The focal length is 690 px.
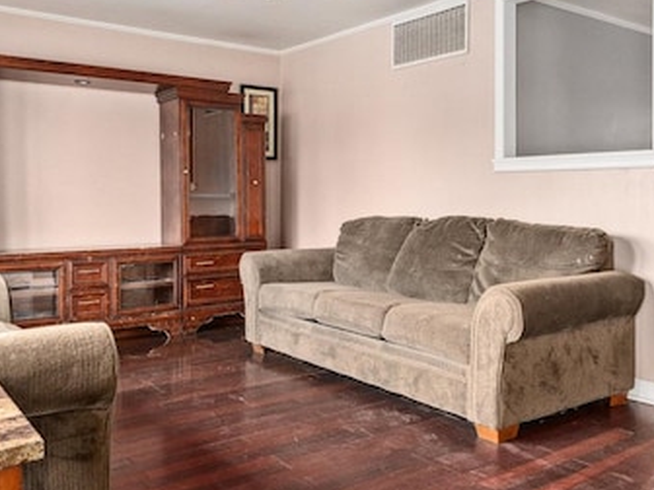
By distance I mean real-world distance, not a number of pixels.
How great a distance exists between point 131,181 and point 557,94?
3.49 metres

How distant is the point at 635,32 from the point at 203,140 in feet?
12.0

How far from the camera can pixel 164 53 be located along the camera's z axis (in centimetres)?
590

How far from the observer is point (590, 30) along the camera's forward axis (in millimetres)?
5083

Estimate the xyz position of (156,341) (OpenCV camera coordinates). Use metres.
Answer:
(-1.26, 0.71, 5.45)

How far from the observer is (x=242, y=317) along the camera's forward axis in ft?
20.1

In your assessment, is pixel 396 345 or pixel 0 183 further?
pixel 0 183

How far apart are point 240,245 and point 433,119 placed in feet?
6.35

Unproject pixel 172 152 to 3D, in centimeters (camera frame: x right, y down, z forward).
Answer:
(-124, -76, 572)

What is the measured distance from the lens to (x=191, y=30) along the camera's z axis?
5.77 m

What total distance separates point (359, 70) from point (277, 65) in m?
1.23

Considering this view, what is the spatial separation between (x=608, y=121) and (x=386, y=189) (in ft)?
6.13

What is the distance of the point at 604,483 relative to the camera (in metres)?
2.62

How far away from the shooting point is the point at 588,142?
514 cm

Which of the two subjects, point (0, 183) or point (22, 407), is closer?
point (22, 407)

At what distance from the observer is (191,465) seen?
9.70 ft

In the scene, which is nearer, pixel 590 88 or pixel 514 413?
pixel 514 413

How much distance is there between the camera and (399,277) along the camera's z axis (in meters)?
4.39

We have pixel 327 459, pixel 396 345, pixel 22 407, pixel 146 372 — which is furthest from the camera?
pixel 146 372

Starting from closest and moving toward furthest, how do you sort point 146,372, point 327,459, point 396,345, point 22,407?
point 22,407, point 327,459, point 396,345, point 146,372

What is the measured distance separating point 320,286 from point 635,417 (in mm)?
2086

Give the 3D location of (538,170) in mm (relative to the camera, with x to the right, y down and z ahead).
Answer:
(1302, -461, 4105)

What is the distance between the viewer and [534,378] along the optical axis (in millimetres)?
3157
